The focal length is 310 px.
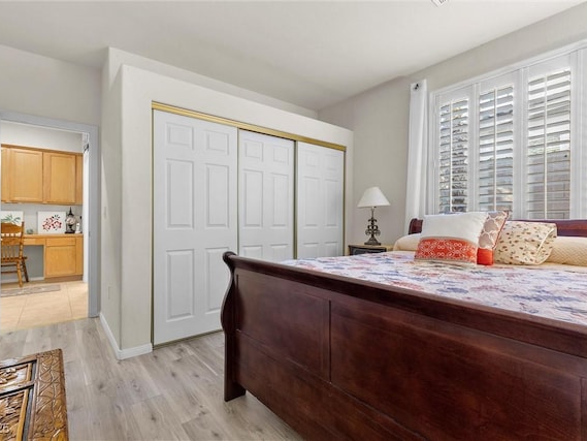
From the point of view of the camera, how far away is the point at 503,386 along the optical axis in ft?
2.68

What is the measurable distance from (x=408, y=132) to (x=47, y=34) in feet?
12.3

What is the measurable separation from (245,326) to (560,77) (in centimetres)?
321

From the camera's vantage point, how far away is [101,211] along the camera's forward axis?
3.26m

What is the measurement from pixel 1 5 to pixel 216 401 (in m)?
3.36

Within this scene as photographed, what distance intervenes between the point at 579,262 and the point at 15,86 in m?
4.94

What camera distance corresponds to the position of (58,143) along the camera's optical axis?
5490mm

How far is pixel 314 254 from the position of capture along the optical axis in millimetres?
3988

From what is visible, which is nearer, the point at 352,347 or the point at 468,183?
the point at 352,347

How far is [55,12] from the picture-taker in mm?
2469

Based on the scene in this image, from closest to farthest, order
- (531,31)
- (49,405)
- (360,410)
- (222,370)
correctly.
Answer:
(49,405) → (360,410) → (222,370) → (531,31)

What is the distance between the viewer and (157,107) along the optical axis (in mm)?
2648

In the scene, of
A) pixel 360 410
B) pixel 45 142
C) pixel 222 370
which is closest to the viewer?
pixel 360 410

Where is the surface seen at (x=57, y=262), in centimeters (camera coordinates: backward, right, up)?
(-525, -410, -73)

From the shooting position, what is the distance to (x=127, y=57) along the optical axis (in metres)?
3.12

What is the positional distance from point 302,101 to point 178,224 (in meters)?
2.79

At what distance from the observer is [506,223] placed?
2.41m

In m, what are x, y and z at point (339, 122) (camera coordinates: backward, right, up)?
(-4.64, 0.68, 1.45)

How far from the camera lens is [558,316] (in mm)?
948

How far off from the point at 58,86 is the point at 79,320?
2503 millimetres

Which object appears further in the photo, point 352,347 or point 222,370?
point 222,370

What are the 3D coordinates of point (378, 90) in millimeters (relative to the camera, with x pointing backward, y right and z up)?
(-4062, 1081, 1674)
